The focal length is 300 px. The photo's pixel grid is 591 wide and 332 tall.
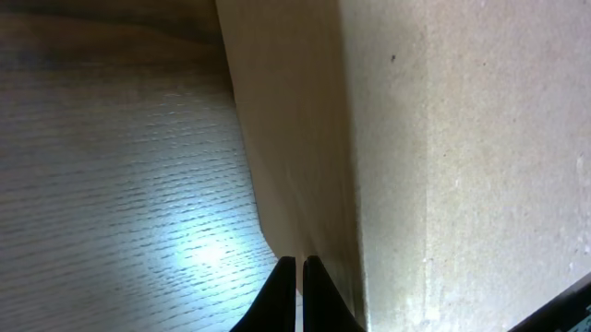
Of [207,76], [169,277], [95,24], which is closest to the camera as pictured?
[95,24]

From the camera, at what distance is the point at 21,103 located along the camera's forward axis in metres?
0.113

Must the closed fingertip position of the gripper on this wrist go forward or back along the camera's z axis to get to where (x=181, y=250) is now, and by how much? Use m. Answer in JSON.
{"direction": "forward", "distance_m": 0.063}

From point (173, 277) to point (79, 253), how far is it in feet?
0.149

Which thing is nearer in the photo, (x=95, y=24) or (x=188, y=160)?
(x=95, y=24)

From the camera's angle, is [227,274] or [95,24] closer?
[95,24]

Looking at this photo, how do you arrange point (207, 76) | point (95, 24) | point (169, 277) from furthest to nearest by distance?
point (169, 277)
point (207, 76)
point (95, 24)

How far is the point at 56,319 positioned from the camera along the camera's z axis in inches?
5.57

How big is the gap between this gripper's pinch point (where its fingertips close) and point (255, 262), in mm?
93

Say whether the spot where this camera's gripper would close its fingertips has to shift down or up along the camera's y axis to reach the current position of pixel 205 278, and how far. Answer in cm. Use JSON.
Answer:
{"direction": "down", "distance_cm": 3.0}

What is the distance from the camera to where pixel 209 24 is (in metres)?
0.132

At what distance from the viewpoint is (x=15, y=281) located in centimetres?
12.9

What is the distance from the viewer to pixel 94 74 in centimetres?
12.0

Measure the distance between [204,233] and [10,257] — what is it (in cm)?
8.0

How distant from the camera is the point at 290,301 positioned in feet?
0.237

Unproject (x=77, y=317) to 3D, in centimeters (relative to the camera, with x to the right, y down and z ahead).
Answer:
(-10.8, 7.4, 14.5)

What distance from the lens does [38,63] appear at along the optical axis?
11.2 centimetres

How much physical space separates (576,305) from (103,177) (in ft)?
1.984

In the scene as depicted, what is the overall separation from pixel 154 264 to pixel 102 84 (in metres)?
0.090

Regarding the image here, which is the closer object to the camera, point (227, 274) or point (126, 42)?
point (126, 42)

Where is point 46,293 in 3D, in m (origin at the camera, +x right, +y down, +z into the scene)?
(-0.115, 0.058, 0.136)

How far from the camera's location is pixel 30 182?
0.121 meters

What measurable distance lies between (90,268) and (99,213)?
2.9 cm

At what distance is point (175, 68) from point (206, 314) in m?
0.138

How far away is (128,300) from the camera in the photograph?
0.505 ft

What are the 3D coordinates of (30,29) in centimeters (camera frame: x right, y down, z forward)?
(-9.7, -5.0, 10.8)

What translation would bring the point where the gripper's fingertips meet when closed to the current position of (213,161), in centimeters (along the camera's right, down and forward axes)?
(-4.2, -3.6, 5.7)
